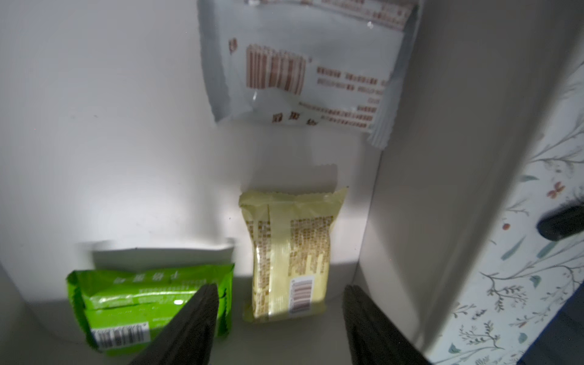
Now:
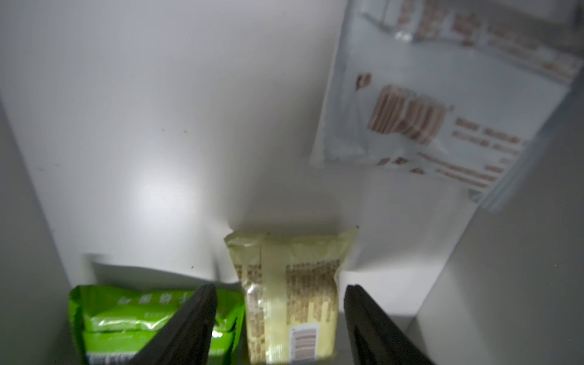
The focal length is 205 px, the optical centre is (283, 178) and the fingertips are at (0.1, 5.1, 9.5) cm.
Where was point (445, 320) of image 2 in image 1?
[376, 263]
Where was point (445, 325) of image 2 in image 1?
[378, 268]
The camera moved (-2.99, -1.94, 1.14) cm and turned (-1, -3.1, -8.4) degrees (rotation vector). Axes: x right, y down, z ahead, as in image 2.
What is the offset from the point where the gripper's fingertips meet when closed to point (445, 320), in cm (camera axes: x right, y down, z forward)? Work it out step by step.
In image 1: (376, 263)
Lens distortion: small
With the camera's turn undone = (376, 263) rotated by (1, 3.1, 8.4) degrees = (375, 275)
Parallax in x = 375 - 445 = -70 px
Pixels from centre = 375 - 283 = 92 px
Depth = (focal length · move right - pixels from centre · move ahead) / parallax = (205 · (-2.99) - 92 · 1.14) / (-70) = (-612.95 - 104.88) / (-70) = -717.83 / (-70) = 10.3 cm
Right of the camera ≈ 8.2 cm
Down from the camera ≈ 6.7 cm
From the fingertips = (right, down, depth) - fingertips = (8.2, 6.7, 10.3) - (0.1, 5.1, 9.5) = (8.1, 1.6, 0.8) cm
Between the fingers? no
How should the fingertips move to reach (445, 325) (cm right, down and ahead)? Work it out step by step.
In image 1: (378, 268)
Lens distortion: small
With the camera's turn undone = (378, 268) rotated by (1, 3.1, 8.4) degrees = (377, 280)
Parallax in x = 377 - 445 = -68 px
Pixels from centre = 377 - 283 = 94 px
Depth = (focal length · move right - pixels from centre · move ahead) / parallax = (205 · (-2.99) - 94 · 1.14) / (-68) = (-612.95 - 107.16) / (-68) = -720.11 / (-68) = 10.6 cm
Right of the camera ≈ 8.5 cm
Down from the camera ≈ 7.1 cm
From the fingertips = (right, down, depth) - fingertips = (8.5, 7.1, 10.6) - (0.1, 5.1, 9.5) = (8.4, 2.0, 1.1) cm
Between the fingers? no
